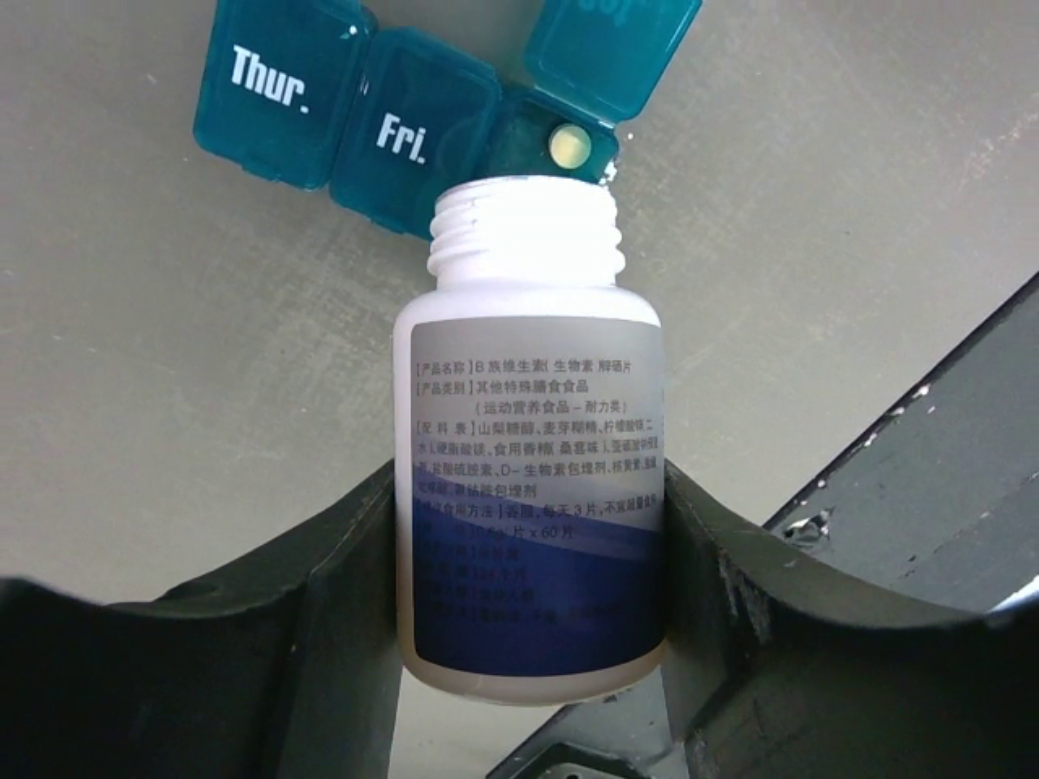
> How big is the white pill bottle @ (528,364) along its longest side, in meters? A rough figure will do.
0.08
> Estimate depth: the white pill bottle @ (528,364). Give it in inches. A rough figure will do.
4
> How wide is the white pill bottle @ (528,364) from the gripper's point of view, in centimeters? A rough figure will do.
5
